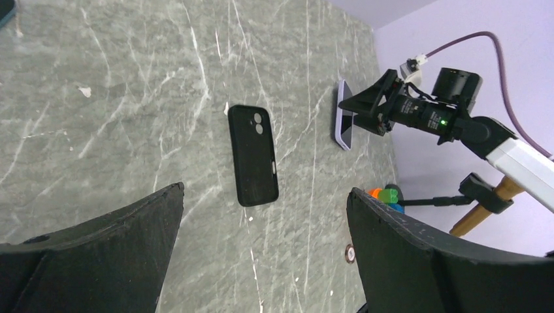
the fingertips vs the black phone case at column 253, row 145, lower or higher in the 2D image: lower
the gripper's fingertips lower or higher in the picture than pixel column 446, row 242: higher
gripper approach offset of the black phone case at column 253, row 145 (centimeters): 21.1
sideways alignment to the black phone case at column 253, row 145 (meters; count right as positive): -0.032
